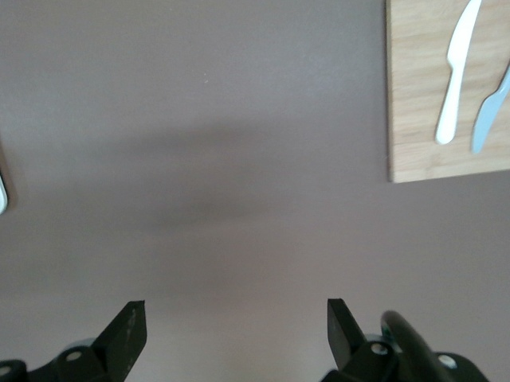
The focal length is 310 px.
My hand camera: how far up or down to the cutting board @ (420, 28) from my aim (mm)? Return JSON. Positive means down.
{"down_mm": -236}

The gripper must shift which way to line up with the cutting board, left or right? Return JSON.
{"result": "right"}

How far forward must the end effector still travel before its fingertips draw even with the cutting board (mm)? Return JSON.
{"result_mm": 239}

